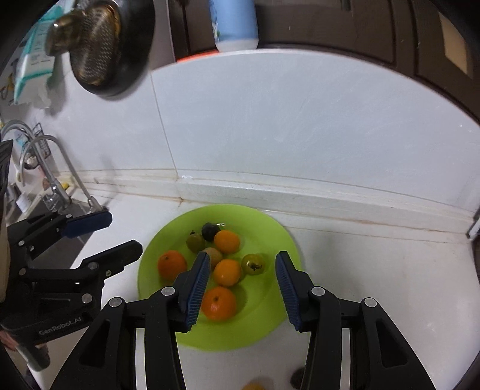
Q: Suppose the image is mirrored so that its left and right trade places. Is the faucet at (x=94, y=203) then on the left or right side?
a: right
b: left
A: a
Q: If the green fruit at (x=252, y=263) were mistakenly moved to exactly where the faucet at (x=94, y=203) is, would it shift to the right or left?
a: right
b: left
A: b
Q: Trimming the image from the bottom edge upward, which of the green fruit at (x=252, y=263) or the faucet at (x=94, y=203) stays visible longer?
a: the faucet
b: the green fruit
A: a
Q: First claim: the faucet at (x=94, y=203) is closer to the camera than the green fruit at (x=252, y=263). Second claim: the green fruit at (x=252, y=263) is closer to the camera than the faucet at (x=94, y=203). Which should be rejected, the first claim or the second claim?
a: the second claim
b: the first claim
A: b
